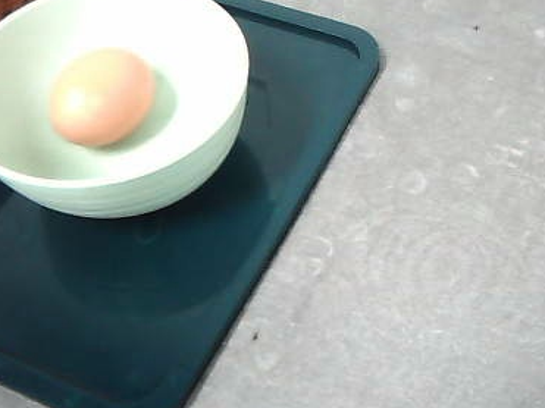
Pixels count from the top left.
**Would the claim that the bowl at column 191, row 43 is larger than the pale egg at column 103, row 91 be incorrect for the real objects?**
No

**If an opening were sized for the pale egg at column 103, row 91 but the bowl at column 191, row 43 needed to pass through, would it be too narrow or too wide?**
Too narrow

